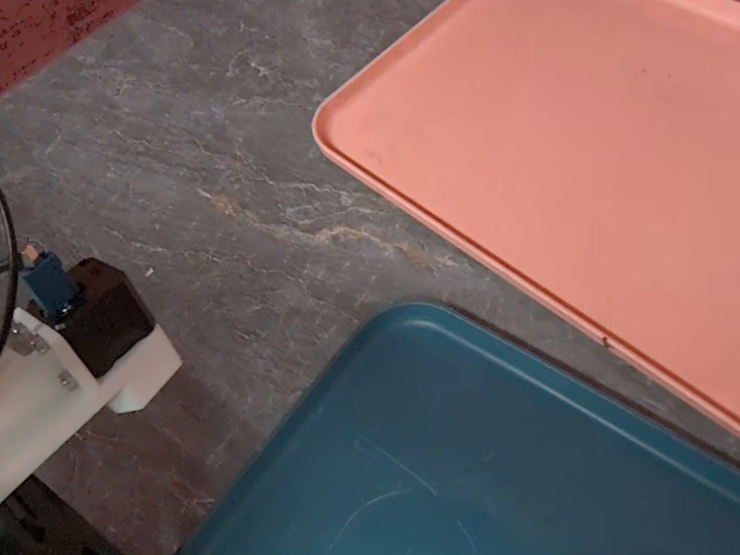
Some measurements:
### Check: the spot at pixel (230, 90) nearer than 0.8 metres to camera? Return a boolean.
True

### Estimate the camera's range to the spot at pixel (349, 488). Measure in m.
The camera is 0.328 metres from the spot at pixel (349, 488).

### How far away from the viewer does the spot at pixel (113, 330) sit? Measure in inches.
It's roughly 9.7 inches from the lens.

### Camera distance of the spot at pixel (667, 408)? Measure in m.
Close to 0.338 metres.

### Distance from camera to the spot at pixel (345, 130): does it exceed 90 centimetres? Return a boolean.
False

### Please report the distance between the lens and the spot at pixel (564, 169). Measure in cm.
Somewhere near 43.2 centimetres.

